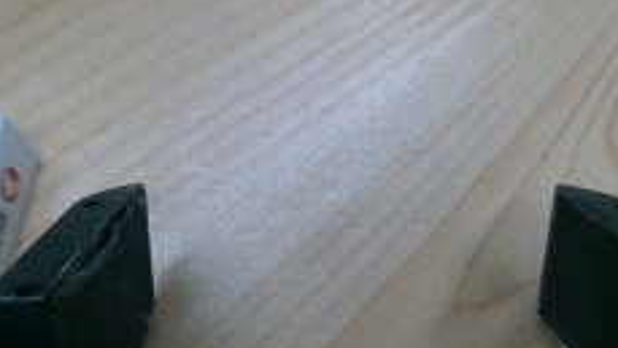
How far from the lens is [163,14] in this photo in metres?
0.135

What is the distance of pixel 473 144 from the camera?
12.1 centimetres

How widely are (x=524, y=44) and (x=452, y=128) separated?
29 millimetres

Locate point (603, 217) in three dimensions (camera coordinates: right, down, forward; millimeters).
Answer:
(39, 6, 79)

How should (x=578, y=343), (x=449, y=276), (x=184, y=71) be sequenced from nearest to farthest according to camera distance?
1. (x=578, y=343)
2. (x=449, y=276)
3. (x=184, y=71)

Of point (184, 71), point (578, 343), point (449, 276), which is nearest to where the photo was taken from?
point (578, 343)

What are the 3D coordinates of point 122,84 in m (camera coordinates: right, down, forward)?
(-0.040, -0.019, 0.126)

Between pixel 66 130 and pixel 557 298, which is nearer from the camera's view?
pixel 557 298

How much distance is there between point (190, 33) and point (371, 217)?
0.059 metres

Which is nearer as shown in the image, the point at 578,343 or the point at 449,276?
the point at 578,343

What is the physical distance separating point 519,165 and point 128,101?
0.082 meters

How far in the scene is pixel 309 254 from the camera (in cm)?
11.0

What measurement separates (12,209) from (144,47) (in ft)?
0.152

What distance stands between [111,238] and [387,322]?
52 mm

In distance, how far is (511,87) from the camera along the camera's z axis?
127 mm

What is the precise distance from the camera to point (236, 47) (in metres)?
0.131

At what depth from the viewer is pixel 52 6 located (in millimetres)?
136

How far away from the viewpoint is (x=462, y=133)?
12.2cm

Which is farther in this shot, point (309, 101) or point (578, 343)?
point (309, 101)

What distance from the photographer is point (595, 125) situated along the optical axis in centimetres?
12.3

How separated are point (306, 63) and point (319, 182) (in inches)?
1.15

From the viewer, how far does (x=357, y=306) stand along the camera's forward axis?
105mm

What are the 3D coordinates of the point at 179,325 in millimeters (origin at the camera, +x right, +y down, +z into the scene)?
(-23, 27, 103)
